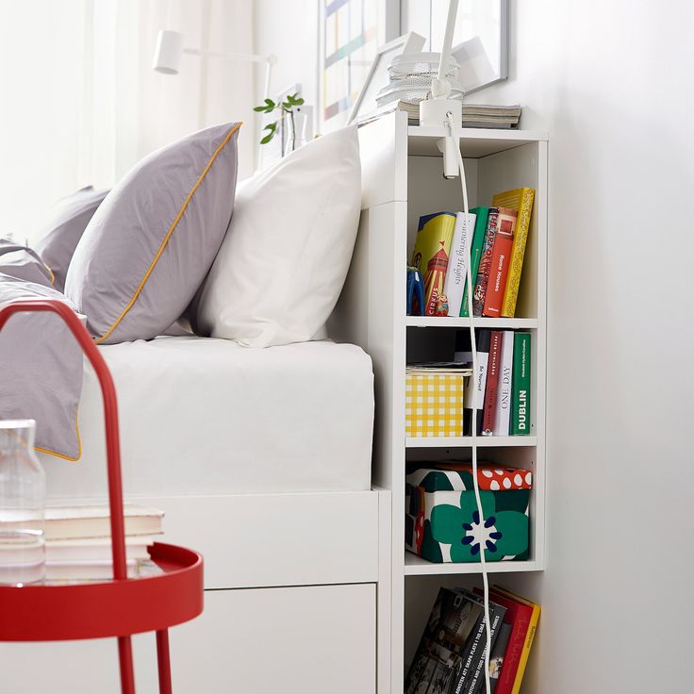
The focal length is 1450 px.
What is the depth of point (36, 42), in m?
4.35
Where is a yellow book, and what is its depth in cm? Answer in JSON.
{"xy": [519, 241], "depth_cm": 265.9}
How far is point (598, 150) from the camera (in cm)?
245.8
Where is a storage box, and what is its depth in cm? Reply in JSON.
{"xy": [460, 516], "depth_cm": 264.2}
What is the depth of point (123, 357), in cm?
247.6
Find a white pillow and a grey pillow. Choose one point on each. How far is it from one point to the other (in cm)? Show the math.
White pillow: at (287, 247), depth ≈ 265.6 cm
Grey pillow: at (156, 238), depth ≈ 257.5 cm
Offset in the image plane ≈ 22.9 cm
Depth offset = 265.6 - 257.5 = 8.1 cm
Distance = √(offset in the image plane² + depth offset²) = √(22.9² + 8.1²) = 24.3 cm
